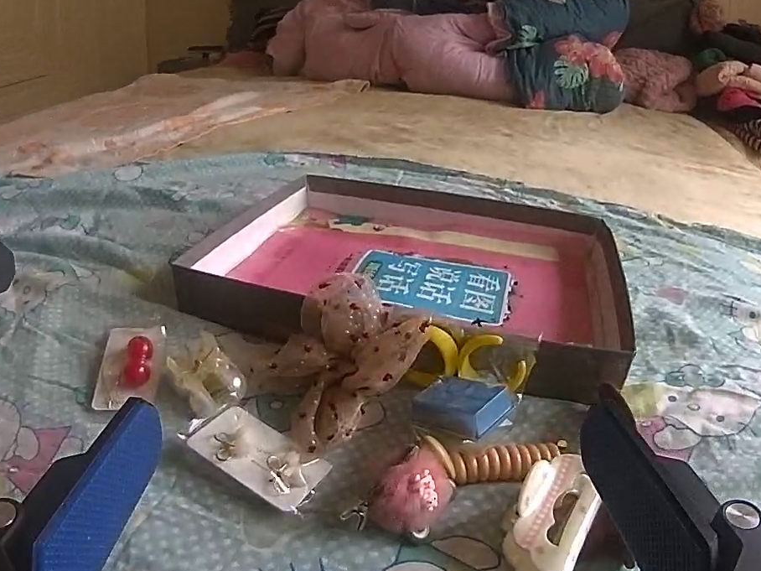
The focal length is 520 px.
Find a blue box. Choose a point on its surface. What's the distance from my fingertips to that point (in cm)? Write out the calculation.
Where the fingertips would meet: at (375, 403), depth ~ 12.9 cm
Blue box: at (465, 410), depth ~ 22.9 cm
Ahead = object depth - fingertip depth = 22.9 - 12.9 = 10.0 cm
Right of the fingertips ~ 4.3 cm
Down from the fingertips ~ 3.2 cm
Distance = sqrt(ahead**2 + right**2 + down**2) = sqrt(10.0**2 + 4.3**2 + 3.2**2) = 11.3 cm
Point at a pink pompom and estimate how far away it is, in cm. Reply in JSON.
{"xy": [408, 487], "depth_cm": 19.9}
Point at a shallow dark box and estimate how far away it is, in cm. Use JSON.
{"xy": [243, 309], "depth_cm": 32.3}
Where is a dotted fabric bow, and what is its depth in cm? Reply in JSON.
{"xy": [356, 357], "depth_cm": 26.8}
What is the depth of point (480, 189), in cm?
61.7
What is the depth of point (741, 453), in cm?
21.9
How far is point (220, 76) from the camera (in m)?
1.695
